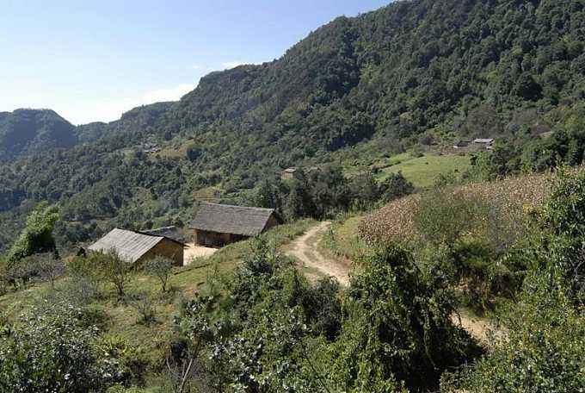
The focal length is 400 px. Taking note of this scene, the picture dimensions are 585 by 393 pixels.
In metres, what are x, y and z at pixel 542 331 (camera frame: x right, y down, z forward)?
(3.51, 1.89, 5.62)

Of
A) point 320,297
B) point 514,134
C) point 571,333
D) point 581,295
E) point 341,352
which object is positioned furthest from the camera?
point 514,134

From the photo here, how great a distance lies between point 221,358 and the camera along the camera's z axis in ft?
24.6

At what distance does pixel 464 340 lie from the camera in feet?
32.7

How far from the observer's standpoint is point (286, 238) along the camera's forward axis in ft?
77.1

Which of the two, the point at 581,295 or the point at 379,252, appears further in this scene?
the point at 379,252

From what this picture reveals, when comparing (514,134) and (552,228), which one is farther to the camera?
(514,134)

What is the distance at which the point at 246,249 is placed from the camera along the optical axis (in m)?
22.2

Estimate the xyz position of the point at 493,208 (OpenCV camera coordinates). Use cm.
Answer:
(693, 40, 1382)

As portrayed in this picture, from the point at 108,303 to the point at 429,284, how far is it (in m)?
12.8

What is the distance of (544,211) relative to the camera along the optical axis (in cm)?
955

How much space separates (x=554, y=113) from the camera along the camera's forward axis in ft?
238

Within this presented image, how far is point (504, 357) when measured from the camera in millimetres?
5609

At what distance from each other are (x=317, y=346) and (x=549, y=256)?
5533 mm

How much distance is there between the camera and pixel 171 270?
2000 cm

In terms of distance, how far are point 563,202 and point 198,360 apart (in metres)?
9.74

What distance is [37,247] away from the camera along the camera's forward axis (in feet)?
100

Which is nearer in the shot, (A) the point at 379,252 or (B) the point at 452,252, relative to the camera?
(A) the point at 379,252

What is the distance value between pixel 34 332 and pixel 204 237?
2738 cm

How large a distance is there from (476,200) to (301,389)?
11.2m

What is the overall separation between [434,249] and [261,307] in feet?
18.9

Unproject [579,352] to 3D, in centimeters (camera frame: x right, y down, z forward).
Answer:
(362, 196, 505)

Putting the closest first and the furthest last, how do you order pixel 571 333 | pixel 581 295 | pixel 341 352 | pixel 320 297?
pixel 571 333 < pixel 581 295 < pixel 341 352 < pixel 320 297
